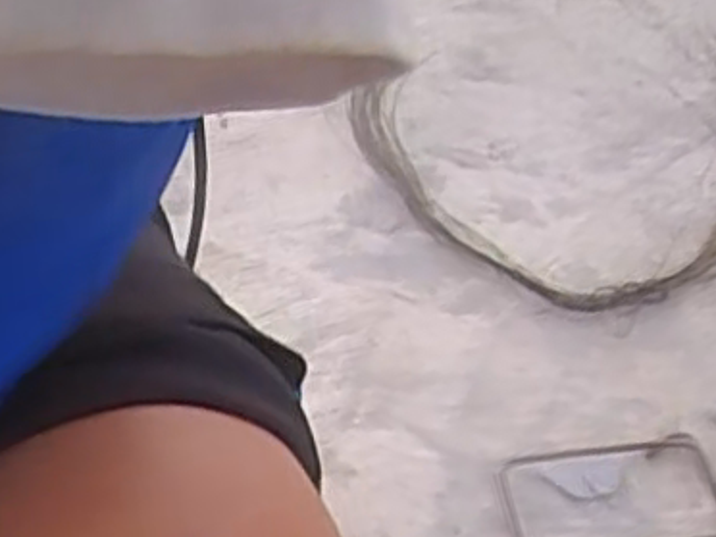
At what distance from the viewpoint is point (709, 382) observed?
38.57 inches

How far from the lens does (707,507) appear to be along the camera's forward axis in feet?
2.971

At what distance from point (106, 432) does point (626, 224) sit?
0.913 m

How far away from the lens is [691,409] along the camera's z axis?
96.1cm

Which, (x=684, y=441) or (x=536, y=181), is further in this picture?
(x=536, y=181)

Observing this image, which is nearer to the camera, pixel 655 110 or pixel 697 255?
pixel 697 255

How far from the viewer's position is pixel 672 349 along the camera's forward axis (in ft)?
3.281

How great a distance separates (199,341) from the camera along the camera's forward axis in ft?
1.064

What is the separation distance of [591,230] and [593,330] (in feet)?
0.435

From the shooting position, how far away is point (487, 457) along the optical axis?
885 millimetres

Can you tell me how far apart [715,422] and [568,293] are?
163 mm

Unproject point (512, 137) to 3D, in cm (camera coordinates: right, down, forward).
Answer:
(16.0, -13.6, 119.9)

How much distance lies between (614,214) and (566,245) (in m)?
0.075

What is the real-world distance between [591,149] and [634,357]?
0.289 metres

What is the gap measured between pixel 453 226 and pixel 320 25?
96.2cm

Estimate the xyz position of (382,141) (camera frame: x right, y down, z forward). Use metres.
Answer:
(0.024, -0.130, 1.177)

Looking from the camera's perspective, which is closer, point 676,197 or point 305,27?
point 305,27

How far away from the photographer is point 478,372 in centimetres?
97.0

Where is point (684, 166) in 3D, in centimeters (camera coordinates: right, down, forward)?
(33.2, -10.4, 119.6)

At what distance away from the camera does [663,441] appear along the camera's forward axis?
36.95 inches

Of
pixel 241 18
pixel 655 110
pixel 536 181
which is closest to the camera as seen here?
pixel 241 18

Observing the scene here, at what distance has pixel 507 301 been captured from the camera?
105.1 cm

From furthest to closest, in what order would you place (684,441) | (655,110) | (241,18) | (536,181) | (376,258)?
1. (655,110)
2. (536,181)
3. (376,258)
4. (684,441)
5. (241,18)
